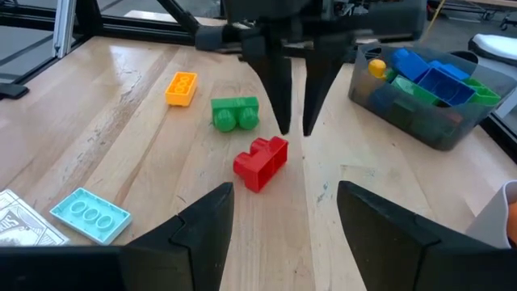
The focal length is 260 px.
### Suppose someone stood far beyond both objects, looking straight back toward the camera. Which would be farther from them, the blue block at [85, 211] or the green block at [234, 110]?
The blue block.

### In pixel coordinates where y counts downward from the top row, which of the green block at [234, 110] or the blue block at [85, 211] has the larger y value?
The blue block.

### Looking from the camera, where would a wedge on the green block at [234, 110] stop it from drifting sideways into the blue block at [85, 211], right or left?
Left.

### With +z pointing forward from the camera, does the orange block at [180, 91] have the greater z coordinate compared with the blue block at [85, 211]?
Yes.

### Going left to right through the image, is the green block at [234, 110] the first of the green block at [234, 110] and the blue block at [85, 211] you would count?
No.

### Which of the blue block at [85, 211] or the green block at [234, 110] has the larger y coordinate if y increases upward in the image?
The green block.

